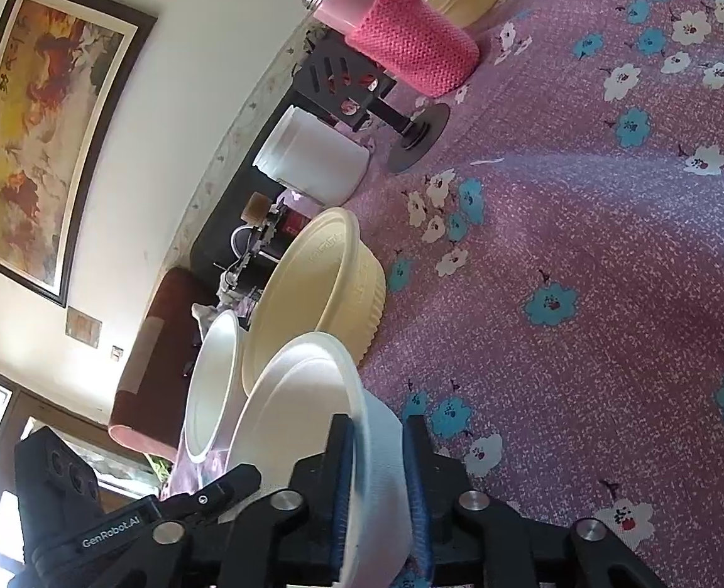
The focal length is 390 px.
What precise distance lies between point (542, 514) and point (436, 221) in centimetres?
18.5

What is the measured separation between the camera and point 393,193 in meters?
0.323

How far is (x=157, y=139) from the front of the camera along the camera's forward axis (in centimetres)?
155.1

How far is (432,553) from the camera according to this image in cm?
6.4

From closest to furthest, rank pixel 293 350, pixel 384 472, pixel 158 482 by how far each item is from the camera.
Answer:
1. pixel 384 472
2. pixel 293 350
3. pixel 158 482

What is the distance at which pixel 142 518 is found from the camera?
0.451ft

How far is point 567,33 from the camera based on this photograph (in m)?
0.197

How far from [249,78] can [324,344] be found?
1674 millimetres

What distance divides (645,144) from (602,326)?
0.089 metres

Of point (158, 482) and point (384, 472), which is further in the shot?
point (158, 482)

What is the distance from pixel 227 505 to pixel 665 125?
0.299 meters

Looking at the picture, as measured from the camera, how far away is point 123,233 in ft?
5.995

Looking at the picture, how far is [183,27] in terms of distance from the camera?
4.064 feet

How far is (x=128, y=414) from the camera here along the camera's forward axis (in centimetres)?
127.2

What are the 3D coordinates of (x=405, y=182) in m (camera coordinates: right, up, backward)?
(0.036, 0.094, -0.316)

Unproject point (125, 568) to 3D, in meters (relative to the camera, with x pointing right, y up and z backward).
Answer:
(-0.048, -0.053, -0.051)

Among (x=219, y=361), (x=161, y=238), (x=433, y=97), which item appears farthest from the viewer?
(x=161, y=238)

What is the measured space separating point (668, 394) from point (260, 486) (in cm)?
21.7

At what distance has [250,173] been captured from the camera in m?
1.518

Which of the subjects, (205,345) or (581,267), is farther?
(205,345)

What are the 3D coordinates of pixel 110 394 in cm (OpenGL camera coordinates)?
(-212.0, -80.0, -267.2)

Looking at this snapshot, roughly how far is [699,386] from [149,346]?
5.926 ft

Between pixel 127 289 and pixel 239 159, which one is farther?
pixel 127 289
